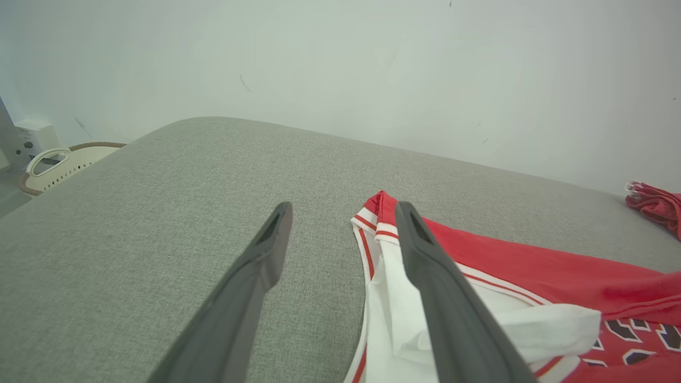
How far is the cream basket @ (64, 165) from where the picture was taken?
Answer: Roughly 57.4 centimetres.
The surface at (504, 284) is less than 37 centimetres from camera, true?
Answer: Yes.
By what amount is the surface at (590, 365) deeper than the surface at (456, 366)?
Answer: Roughly 10.3 centimetres.
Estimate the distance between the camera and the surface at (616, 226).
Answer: Roughly 32.0 centimetres.
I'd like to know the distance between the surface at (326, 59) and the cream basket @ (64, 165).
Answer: Roughly 64.8 centimetres.
